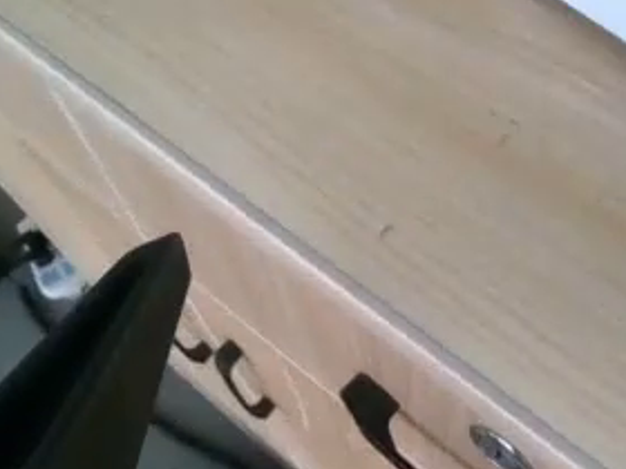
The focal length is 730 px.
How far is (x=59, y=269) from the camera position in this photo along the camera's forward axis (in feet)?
4.183

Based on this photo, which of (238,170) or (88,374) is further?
(238,170)

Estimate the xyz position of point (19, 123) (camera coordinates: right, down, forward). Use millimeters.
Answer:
(-145, -55, 398)

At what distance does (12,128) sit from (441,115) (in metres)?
0.271

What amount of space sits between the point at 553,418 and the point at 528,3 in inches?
6.04

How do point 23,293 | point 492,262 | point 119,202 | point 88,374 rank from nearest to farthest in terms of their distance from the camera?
1. point 88,374
2. point 492,262
3. point 119,202
4. point 23,293

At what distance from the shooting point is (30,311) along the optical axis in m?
1.247

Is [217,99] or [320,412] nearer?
[217,99]

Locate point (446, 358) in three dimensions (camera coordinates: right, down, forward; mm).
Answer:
(38, 35, 202)

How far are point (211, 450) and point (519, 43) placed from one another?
37.14 inches

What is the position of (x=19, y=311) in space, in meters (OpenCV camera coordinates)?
(-0.465, 0.128, 1.250)

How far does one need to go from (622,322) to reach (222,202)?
0.127 meters

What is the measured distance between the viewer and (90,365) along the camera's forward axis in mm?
93

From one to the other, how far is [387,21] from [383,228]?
0.283 feet

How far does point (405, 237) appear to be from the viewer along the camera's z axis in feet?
0.722

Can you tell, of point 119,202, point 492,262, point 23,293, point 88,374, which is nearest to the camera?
point 88,374

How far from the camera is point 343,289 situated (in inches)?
8.47

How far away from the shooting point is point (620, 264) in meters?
0.207

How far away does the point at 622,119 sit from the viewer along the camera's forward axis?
0.761 feet

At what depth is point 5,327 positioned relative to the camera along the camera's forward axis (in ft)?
4.067

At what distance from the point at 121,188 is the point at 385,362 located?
0.153 metres

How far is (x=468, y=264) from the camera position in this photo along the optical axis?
213 millimetres

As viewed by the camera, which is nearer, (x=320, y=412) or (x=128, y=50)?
(x=128, y=50)
